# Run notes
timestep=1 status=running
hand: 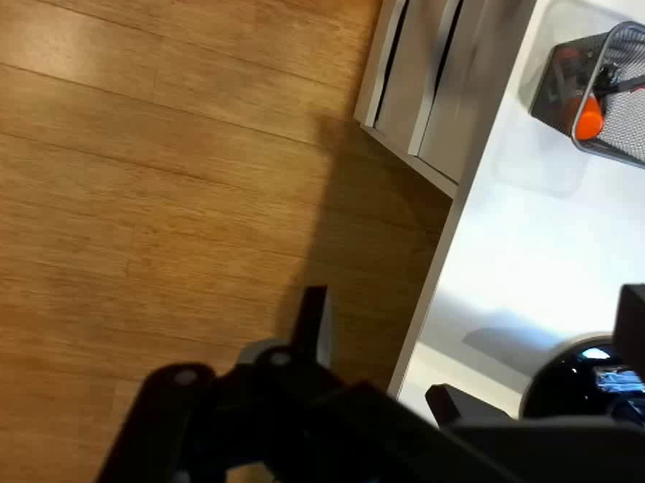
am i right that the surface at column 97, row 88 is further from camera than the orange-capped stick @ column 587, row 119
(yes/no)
yes
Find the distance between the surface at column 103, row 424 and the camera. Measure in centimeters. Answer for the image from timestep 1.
143.5 centimetres
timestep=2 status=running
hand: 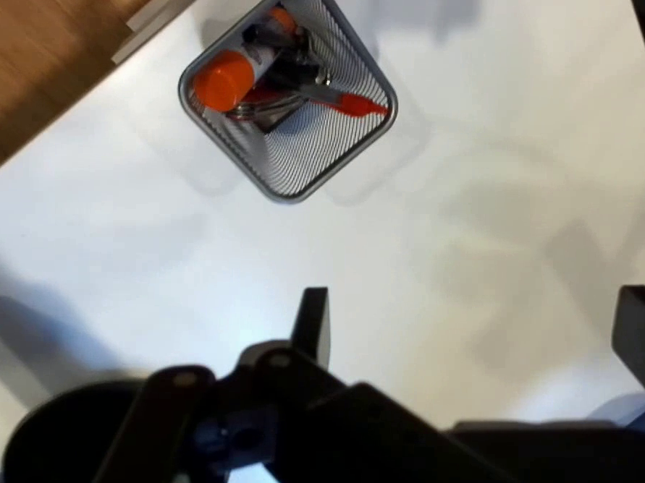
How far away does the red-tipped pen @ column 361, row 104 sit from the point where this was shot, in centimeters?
32.6 centimetres
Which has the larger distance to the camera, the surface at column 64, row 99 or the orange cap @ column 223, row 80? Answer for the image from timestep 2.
the surface at column 64, row 99
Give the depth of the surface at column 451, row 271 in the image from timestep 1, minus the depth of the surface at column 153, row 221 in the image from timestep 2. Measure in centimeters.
12.2 centimetres
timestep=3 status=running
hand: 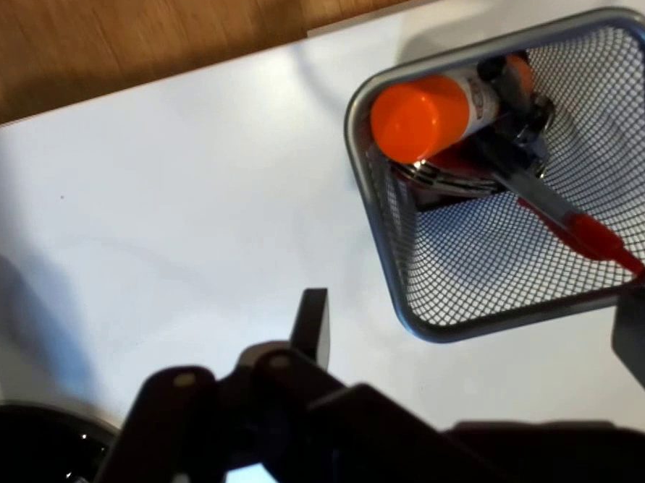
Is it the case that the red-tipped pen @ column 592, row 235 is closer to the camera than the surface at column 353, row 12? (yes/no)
yes
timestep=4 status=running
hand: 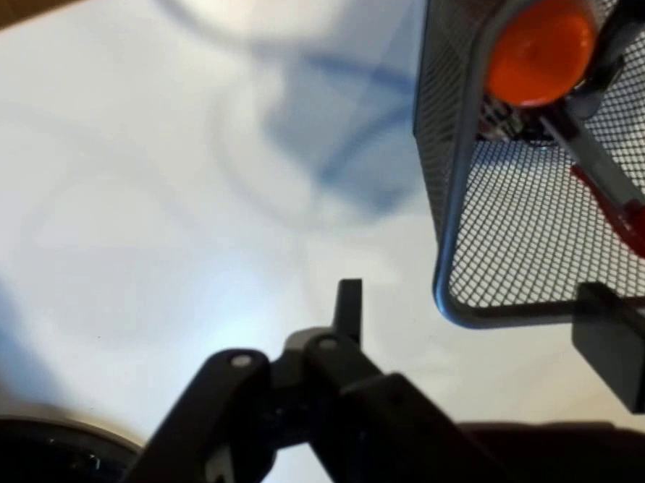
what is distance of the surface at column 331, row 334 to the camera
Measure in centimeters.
12.5 centimetres
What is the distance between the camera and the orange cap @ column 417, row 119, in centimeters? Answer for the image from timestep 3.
16.9 centimetres
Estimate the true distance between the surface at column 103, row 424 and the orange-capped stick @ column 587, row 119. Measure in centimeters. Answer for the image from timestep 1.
140.7 centimetres
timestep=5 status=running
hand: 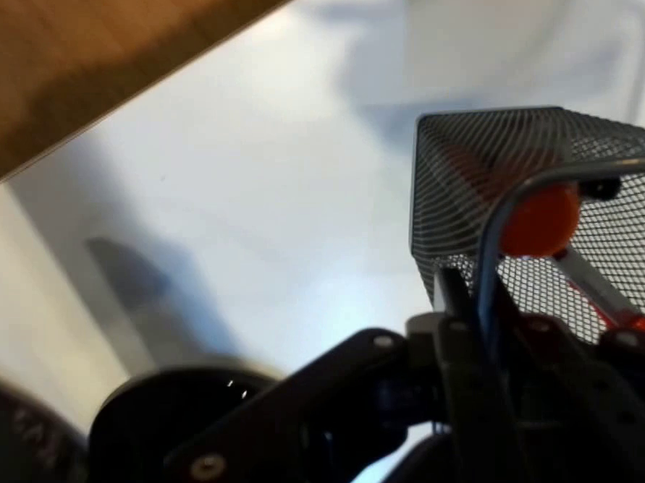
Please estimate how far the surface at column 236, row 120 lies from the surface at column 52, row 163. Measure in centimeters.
10.8 centimetres
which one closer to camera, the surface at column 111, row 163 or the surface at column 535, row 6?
the surface at column 535, row 6
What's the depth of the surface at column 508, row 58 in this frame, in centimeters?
27.6 centimetres
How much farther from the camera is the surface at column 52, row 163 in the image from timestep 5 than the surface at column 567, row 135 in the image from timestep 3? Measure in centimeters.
9.9 centimetres
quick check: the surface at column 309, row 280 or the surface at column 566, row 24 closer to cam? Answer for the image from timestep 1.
the surface at column 566, row 24
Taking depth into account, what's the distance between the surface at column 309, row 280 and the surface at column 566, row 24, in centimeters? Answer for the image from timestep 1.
97.8 centimetres
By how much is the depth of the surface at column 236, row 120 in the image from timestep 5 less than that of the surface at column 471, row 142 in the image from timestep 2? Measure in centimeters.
15.9 centimetres
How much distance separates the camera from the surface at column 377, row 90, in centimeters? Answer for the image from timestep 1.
106.0 centimetres
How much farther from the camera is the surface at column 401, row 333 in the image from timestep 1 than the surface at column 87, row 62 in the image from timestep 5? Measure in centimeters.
41.2 centimetres
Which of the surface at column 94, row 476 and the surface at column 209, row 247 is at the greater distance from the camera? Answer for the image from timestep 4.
the surface at column 94, row 476
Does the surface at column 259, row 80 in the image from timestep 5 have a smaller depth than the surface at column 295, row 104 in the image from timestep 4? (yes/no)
no
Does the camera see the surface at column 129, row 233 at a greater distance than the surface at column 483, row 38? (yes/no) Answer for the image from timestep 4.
yes
